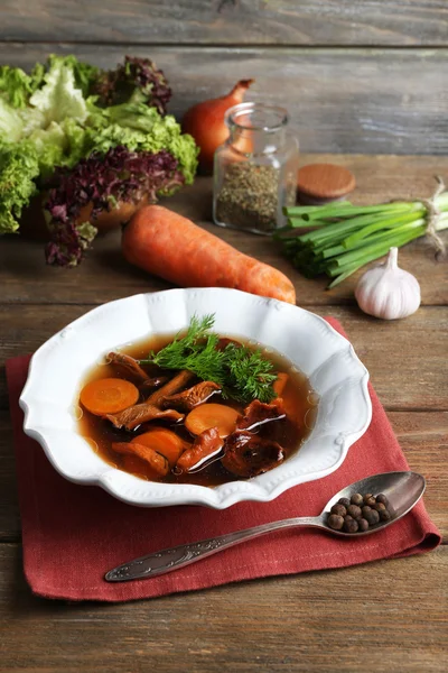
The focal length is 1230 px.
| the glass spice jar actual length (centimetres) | 11 |
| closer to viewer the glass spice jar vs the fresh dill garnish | fresh dill garnish |
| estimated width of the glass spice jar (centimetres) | 7 |
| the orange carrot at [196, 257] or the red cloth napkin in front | red cloth napkin |
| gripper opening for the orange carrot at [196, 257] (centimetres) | 5 |
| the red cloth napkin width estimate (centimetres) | 24 |
